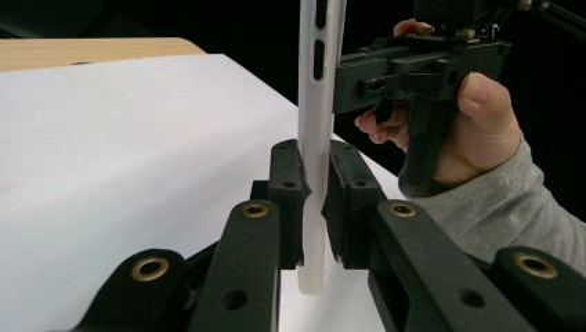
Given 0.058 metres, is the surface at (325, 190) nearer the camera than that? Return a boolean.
False
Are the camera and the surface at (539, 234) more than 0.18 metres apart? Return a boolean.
True
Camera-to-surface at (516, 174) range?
Approx. 0.228 metres.
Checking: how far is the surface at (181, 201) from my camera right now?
Approx. 0.286 metres.
